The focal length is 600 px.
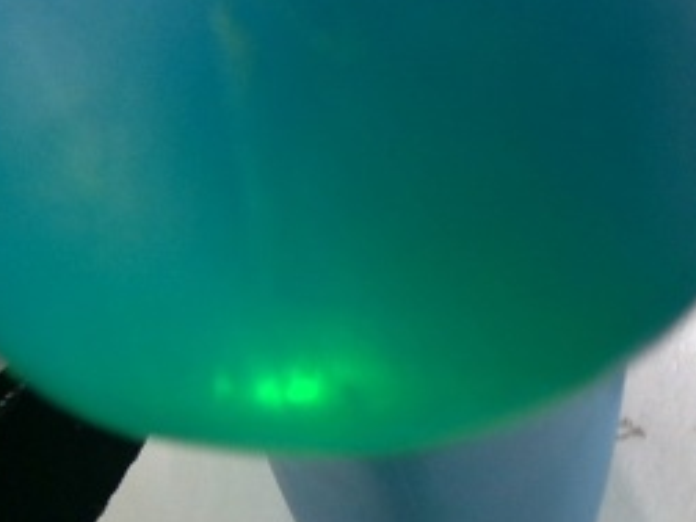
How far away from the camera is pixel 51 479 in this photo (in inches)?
2.89

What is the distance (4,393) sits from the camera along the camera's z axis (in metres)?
0.07

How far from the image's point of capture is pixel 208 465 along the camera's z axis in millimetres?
174

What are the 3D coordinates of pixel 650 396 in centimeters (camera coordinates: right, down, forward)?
(8.2, 3.7, 15.9)

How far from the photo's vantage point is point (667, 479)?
146 millimetres

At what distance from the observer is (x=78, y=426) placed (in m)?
0.08

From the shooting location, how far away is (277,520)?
16.1 centimetres

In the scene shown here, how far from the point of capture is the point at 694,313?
17.0 cm

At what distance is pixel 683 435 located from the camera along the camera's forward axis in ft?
0.50

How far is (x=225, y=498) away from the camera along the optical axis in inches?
6.59
